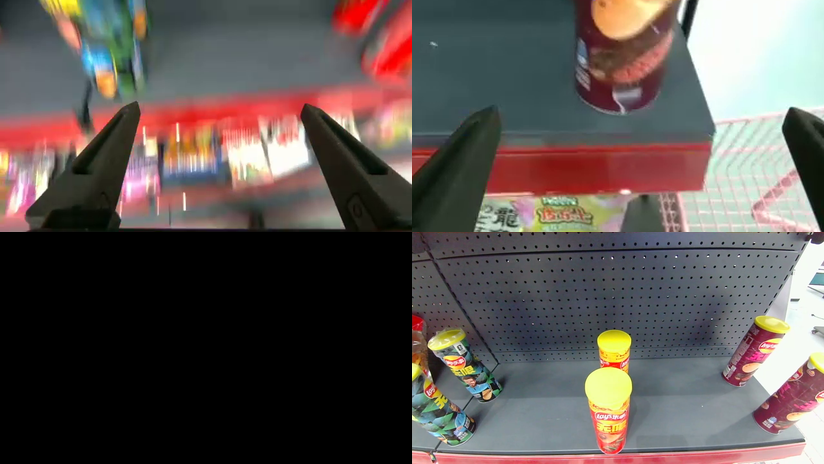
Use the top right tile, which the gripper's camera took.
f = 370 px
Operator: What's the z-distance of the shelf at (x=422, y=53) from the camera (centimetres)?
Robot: Its depth is about 30.4 centimetres.
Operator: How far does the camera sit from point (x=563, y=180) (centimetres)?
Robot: Close to 26.2 centimetres.
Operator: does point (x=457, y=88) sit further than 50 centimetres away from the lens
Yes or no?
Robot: No.
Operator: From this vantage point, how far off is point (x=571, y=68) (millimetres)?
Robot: 306 millimetres, roughly.
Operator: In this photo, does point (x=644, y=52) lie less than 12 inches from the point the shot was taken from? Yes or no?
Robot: Yes.
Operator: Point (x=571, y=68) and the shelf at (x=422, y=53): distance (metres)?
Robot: Estimated: 0.122 metres.
